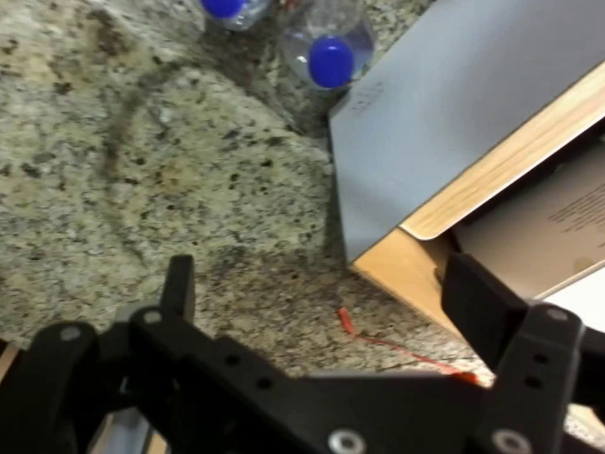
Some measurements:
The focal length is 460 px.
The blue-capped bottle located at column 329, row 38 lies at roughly 12.1in from the camera.
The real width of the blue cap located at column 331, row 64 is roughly 1.1in.
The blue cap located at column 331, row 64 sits 12.1in from the camera.
